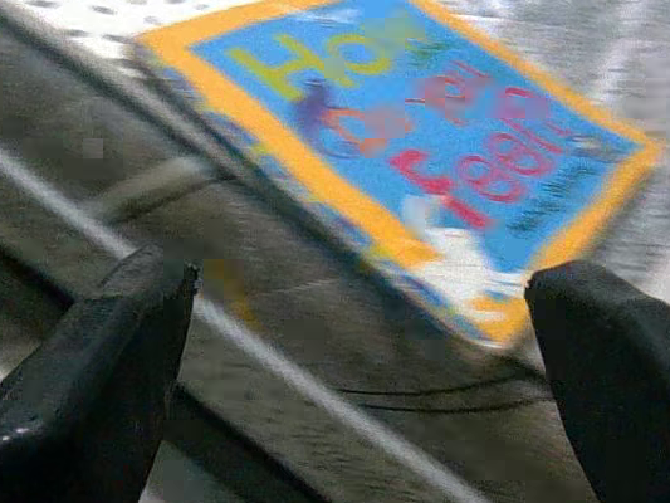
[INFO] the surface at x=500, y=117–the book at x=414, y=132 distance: 4.4 cm
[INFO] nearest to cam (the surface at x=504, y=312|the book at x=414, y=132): The surface at x=504, y=312
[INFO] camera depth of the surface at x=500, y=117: 21.6 cm
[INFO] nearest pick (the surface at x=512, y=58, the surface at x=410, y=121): The surface at x=410, y=121
